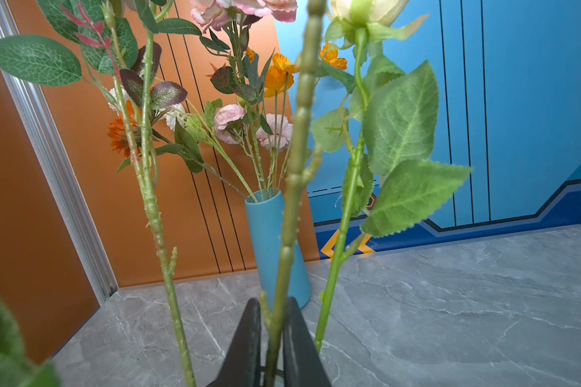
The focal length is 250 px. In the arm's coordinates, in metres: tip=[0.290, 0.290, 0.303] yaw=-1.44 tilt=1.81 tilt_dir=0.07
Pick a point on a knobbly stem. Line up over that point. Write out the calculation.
Knobbly stem: at (302, 104)
Spot straight below the gripper: below the picture
Gap right in the picture ≈ 0.027 m
Gap up in the picture ≈ -0.011 m (measured parallel to the ground, though from here the point appears above the landing spot)
Picture right, in the arm's axes = (cos(yaw), sin(yaw)) = (cos(-1.44), sin(-1.44)) = (0.130, -0.991)
Picture up, in the arm's axes = (-sin(yaw), cos(yaw)) = (0.991, 0.130)
Move = gap right × picture right + gap up × picture up = 0.027 × (0.130, -0.991) + (-0.011) × (0.991, 0.130) = (-0.007, -0.028) m
Target = tip + move = (0.290, 0.290) + (-0.007, -0.028) = (0.283, 0.262) m
Length of the move = √((-0.007)² + (-0.028)²) = 0.029 m
Lined up before moving (within 0.02 m)? 0.029 ≥ 0.02, so no
